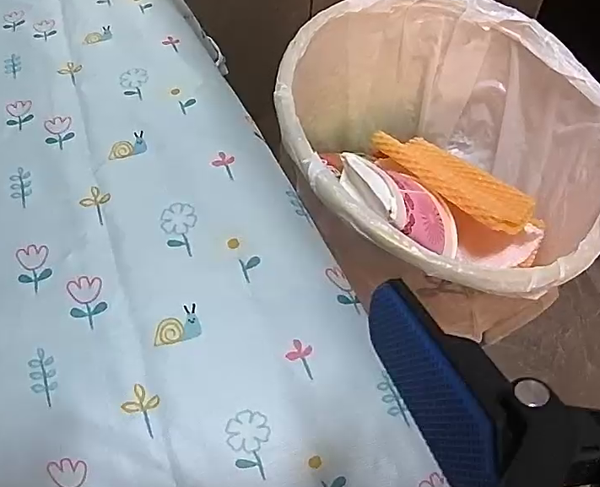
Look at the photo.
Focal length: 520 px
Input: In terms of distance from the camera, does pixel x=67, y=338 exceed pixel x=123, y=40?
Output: No.
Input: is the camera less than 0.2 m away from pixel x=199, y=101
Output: No.
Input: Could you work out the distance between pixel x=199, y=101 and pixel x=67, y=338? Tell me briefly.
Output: The direct distance between pixel x=199, y=101 and pixel x=67, y=338 works out to 0.140 m.
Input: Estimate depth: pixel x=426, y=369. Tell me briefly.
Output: The range from the camera to pixel x=426, y=369 is 0.097 m.
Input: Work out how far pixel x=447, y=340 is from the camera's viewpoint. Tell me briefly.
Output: In camera coordinates, pixel x=447, y=340 has a depth of 0.098 m.
